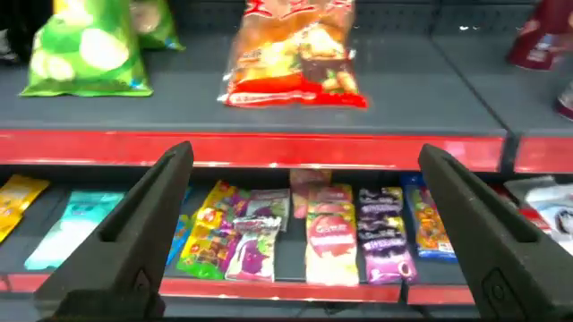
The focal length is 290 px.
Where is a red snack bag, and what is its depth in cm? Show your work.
Position in the image: (291, 59)
Edges: (231, 53), (349, 54)
Apparent span = √((349 - 231)² + (54 - 53)²) = 118 px
Real span ≈ 14.9 cm
Depth = focal length · real span / apparent span = 290 · 14.9 / 118 = 36.6 cm
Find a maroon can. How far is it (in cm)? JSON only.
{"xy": [540, 45], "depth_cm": 41.6}
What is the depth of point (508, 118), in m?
0.35
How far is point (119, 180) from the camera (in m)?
0.82
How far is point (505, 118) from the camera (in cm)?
35.0
